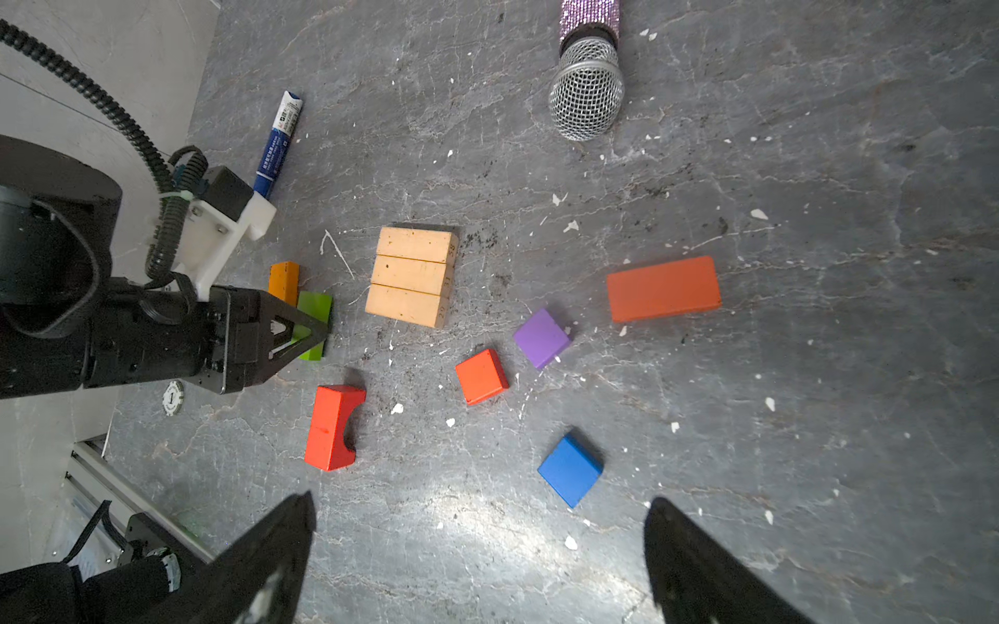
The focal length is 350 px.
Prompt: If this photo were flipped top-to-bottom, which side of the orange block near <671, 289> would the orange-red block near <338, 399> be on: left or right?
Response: left

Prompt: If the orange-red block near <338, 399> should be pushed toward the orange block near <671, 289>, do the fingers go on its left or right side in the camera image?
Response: left

